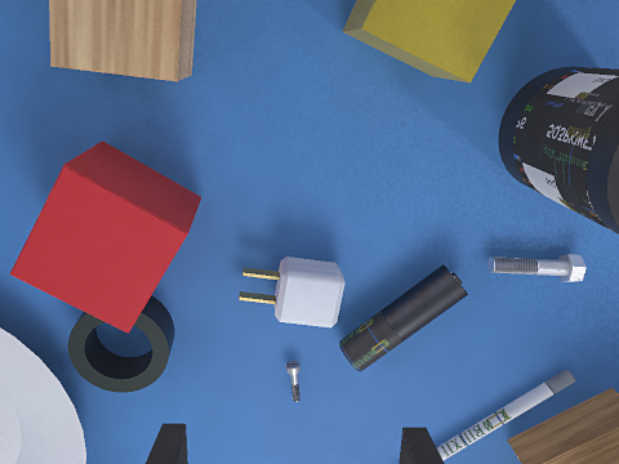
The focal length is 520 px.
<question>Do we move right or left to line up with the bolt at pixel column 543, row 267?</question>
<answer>Right, that's it.</answer>
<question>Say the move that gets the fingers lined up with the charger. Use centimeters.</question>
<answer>Move 0.7cm to the right and 0.6cm up to align with the charger.</answer>
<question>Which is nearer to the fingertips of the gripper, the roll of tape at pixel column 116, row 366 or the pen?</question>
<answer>It's the roll of tape that's closer.</answer>
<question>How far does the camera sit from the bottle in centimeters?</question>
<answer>16.5cm, roughly.</answer>
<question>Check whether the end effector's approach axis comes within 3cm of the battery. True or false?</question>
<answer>False.</answer>
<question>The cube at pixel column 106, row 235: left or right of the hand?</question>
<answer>left</answer>
